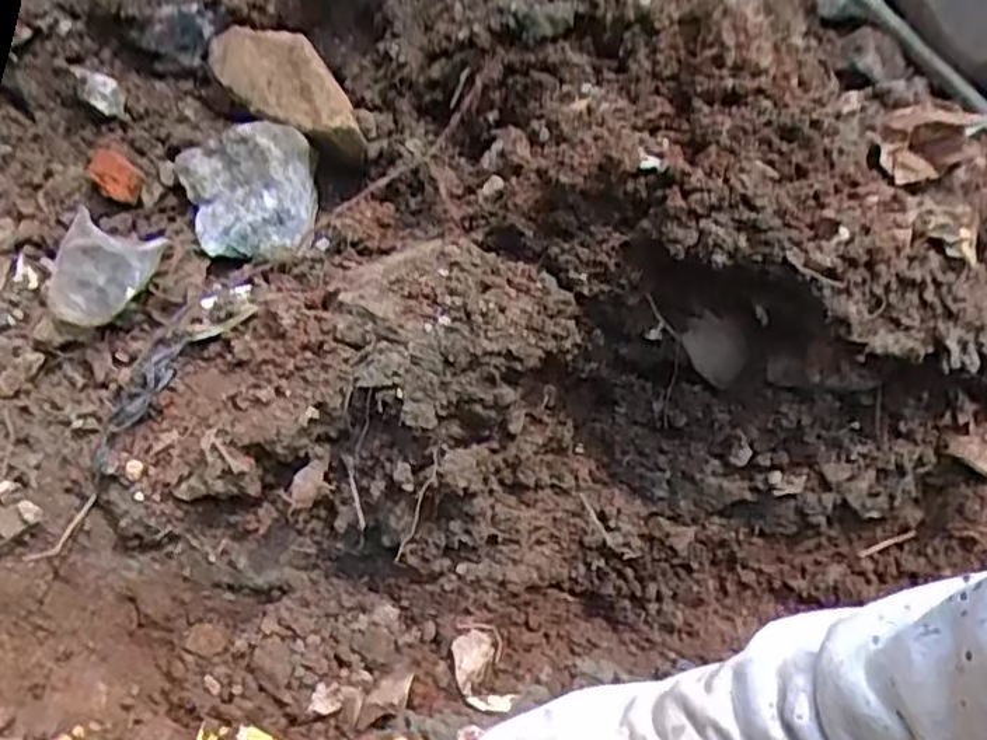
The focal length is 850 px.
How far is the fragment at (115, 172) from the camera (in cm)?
80.4
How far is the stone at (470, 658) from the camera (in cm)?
72.8
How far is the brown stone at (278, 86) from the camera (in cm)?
83.7
